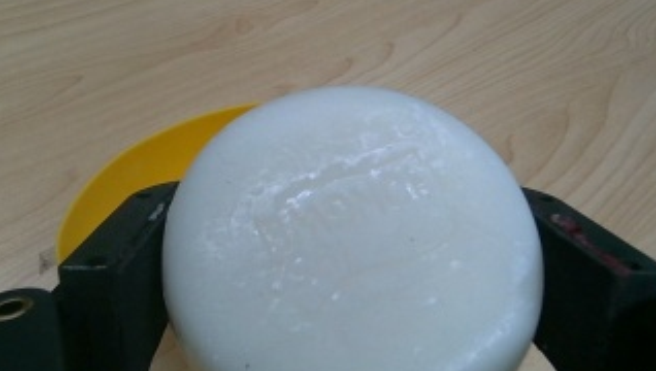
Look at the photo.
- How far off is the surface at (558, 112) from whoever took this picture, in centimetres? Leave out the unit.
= 29.2
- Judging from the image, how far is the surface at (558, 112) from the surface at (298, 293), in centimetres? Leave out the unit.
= 27.5
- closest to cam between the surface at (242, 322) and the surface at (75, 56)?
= surface at (242, 322)
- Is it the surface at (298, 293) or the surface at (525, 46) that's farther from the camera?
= surface at (525, 46)
